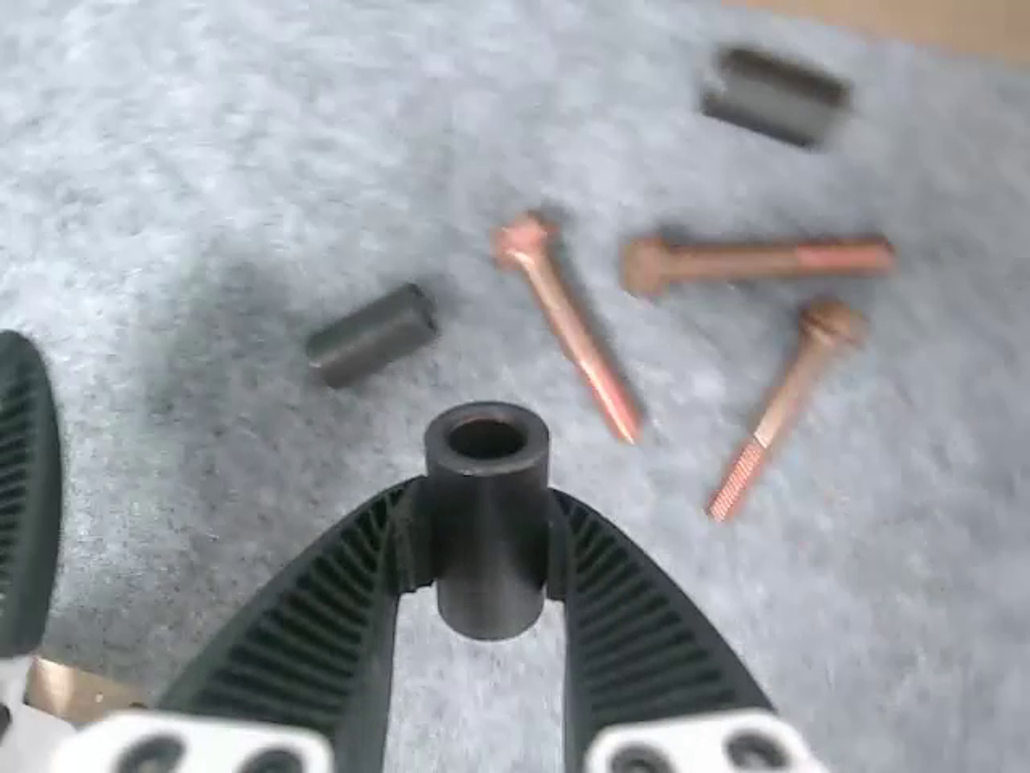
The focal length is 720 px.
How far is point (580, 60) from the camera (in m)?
0.20
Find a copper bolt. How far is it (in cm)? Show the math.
Location: (520, 242)
Endpoints: (510, 223), (632, 402)
Size in pixels = √((632 − 510)² + (402 − 223)²) = 217 px
Physical size ≈ 6.4 cm
Depth = focal length × physical size / size in pixels = 720 × 6.4 / 217 = 21.2 cm
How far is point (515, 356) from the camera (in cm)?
21.9
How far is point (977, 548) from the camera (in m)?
0.23
